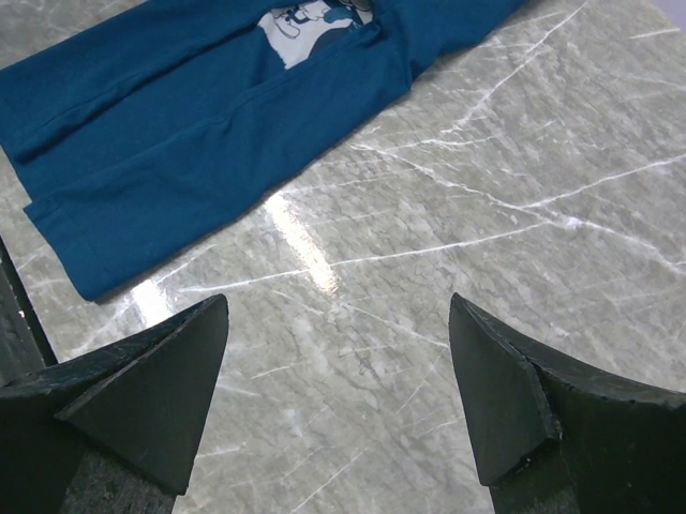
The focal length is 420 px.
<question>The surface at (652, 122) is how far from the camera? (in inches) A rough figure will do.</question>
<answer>It's about 17in away.</answer>
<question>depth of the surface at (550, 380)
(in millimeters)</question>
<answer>Approximately 76mm.</answer>
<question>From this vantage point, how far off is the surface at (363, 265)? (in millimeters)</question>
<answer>363mm.</answer>
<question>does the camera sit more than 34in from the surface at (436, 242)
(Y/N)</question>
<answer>N.</answer>
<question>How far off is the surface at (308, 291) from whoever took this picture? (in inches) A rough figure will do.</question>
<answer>14in from the camera.</answer>
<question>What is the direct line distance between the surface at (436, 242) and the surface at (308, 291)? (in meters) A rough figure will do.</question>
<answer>approx 0.12m</answer>
